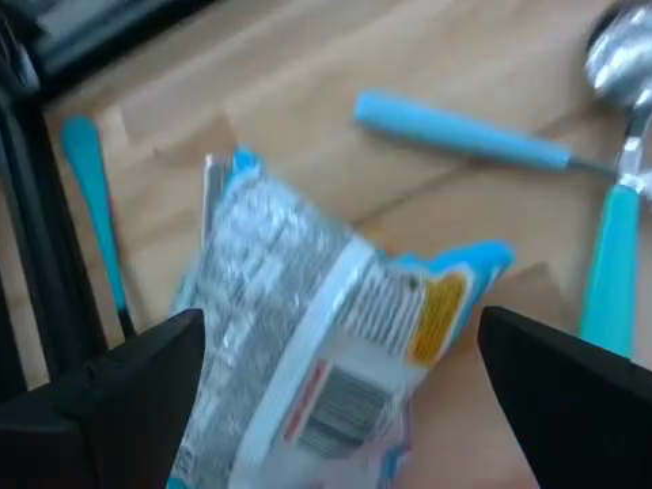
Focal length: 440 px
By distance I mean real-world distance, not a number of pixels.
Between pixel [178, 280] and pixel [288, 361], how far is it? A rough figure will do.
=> Straight line: 10 centimeters.
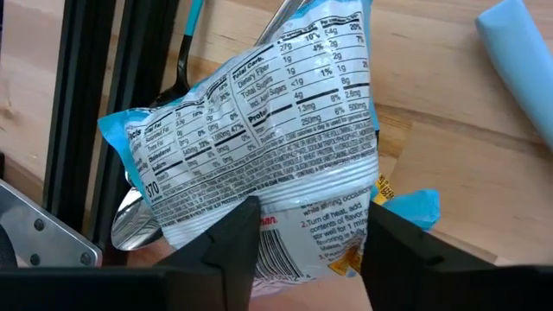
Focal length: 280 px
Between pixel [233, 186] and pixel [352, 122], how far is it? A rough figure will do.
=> Straight line: 5 centimeters.
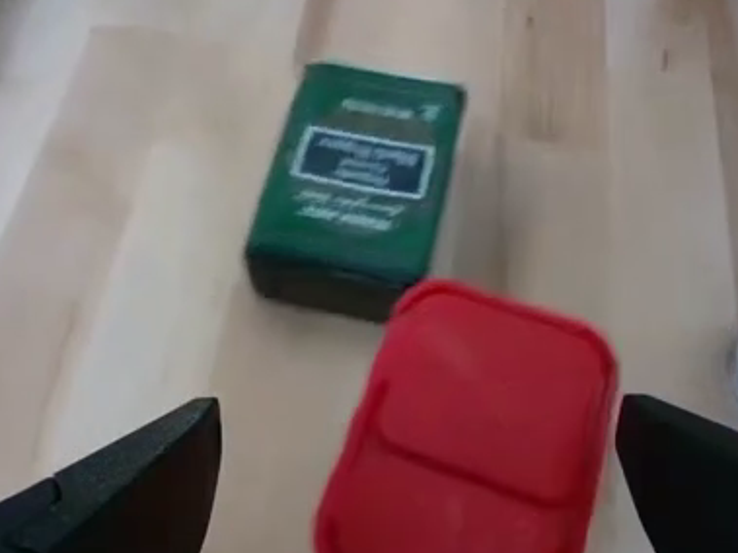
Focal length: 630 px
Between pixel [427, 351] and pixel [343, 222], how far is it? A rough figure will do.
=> Straight line: 8 centimeters.
